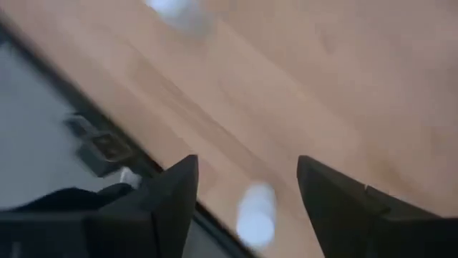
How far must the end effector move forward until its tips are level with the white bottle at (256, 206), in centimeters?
8.0
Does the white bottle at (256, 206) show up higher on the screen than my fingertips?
no
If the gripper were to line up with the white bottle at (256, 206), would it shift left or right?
right
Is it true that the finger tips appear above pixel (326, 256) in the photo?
yes
